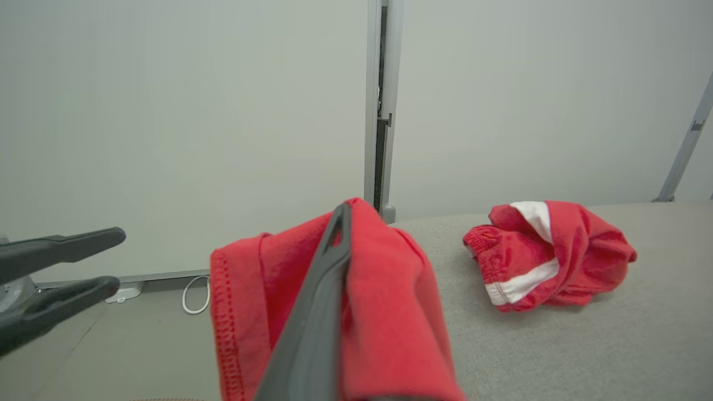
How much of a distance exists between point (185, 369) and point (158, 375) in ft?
0.183

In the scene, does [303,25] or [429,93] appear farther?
[429,93]

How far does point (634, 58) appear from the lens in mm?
718

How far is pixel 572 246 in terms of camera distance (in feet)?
0.815

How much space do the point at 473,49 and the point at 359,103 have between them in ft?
1.000

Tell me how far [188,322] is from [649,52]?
1479 millimetres

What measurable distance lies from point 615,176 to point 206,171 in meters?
1.278

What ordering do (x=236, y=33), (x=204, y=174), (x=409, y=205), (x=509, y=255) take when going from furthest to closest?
(x=409, y=205), (x=204, y=174), (x=236, y=33), (x=509, y=255)

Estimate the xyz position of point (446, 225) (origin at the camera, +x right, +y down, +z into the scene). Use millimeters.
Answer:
(159, 44, 468)

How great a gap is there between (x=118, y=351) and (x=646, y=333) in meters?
0.959

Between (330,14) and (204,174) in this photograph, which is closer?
(330,14)

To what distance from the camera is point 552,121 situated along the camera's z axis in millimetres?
765

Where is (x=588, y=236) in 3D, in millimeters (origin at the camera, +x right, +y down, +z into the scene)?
(233, 37, 262)

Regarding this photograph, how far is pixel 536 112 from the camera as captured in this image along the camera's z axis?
0.745 meters

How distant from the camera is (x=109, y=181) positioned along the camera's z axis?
639 millimetres

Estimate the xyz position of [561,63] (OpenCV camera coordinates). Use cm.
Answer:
(55.0, -35.9, 69.5)

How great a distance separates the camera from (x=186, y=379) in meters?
0.577

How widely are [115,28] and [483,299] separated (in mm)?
802

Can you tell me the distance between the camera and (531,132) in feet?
2.524

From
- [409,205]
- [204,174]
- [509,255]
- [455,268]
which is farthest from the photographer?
[409,205]

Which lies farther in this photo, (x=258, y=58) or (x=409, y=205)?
(x=409, y=205)

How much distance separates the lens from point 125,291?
771 mm

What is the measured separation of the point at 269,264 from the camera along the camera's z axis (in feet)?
0.309
